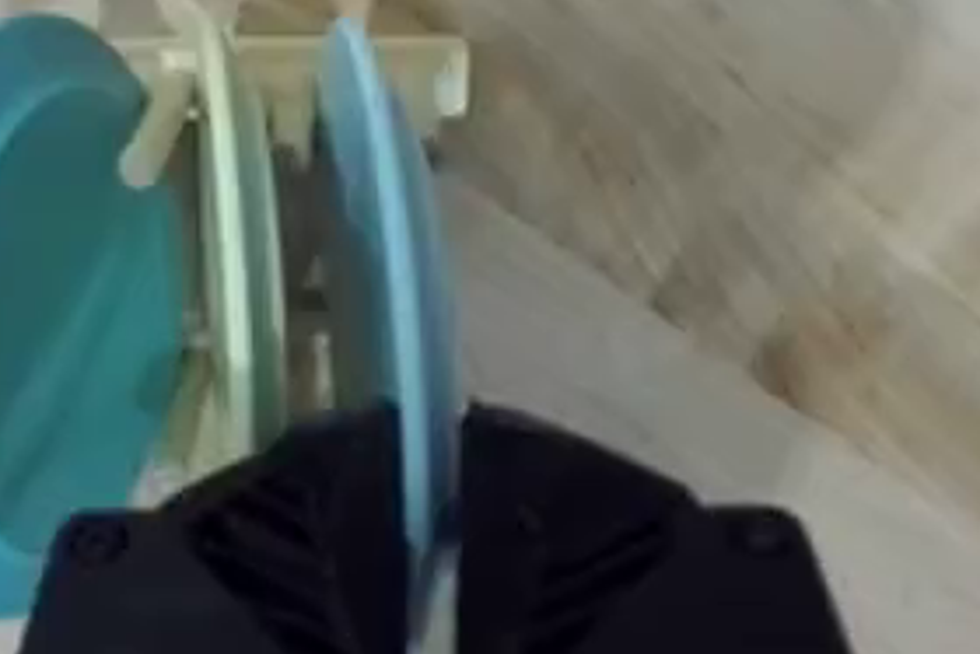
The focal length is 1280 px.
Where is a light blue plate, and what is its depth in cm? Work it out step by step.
Position in the image: (12, 302)
Edge pixels: (14, 19), (14, 613)
Span in pixels = 613 − 19 = 594 px
Actual span ≈ 10.6 cm
Depth = focal length × actual span ÷ span in pixels = 1280 × 10.6 ÷ 594 = 22.8 cm
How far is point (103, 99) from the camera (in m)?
0.238
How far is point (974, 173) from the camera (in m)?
0.311
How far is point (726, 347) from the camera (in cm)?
32.7
